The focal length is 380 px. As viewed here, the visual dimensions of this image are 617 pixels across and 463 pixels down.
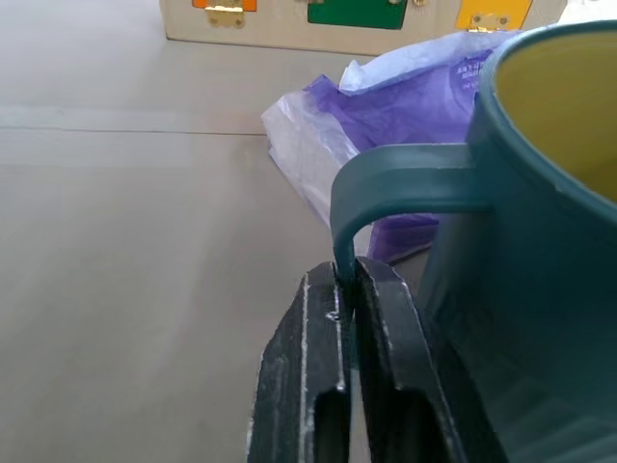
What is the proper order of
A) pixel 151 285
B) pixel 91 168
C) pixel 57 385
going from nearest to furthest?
pixel 57 385 < pixel 151 285 < pixel 91 168

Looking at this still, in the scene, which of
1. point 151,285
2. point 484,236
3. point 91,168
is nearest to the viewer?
point 484,236

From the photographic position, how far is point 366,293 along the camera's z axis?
7.7 cm

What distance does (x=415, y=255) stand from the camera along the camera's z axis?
15.7 centimetres

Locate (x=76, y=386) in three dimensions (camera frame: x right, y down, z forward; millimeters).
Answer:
(-74, 51, 123)

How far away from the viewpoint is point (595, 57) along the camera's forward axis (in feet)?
0.281

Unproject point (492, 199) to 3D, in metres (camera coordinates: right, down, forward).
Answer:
(0.033, -0.006, 0.067)

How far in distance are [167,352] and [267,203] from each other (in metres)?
0.087

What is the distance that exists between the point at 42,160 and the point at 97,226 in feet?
0.229

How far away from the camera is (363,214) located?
73 millimetres

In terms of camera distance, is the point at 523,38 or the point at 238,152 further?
the point at 238,152

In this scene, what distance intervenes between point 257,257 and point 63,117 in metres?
0.171

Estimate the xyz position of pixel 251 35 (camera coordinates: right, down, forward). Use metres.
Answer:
(-0.045, -0.170, 0.327)

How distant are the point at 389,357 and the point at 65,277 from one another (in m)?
0.143

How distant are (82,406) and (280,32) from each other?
0.311 metres

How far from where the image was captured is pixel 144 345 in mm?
135

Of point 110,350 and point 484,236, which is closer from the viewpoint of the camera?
point 484,236

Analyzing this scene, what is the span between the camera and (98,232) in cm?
17.0

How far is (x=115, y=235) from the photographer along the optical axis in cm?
17.0

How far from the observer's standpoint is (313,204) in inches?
7.28

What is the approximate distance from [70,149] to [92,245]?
84 millimetres

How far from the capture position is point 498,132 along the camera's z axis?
0.064 meters

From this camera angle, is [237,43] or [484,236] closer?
[484,236]
